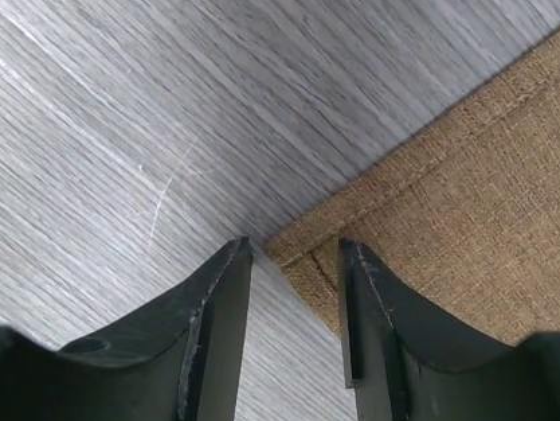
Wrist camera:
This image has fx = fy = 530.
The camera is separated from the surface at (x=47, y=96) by 139 mm.
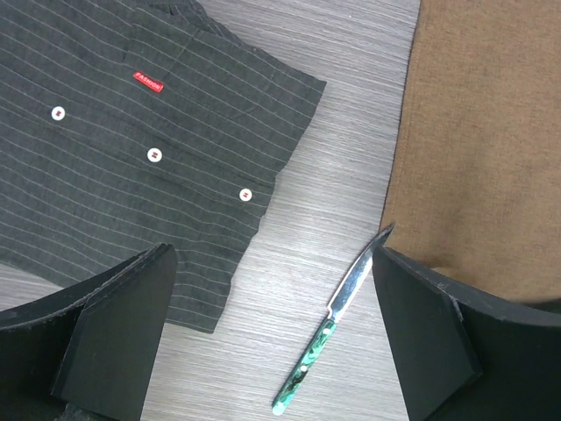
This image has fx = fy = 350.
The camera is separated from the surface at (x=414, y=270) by 111 mm.
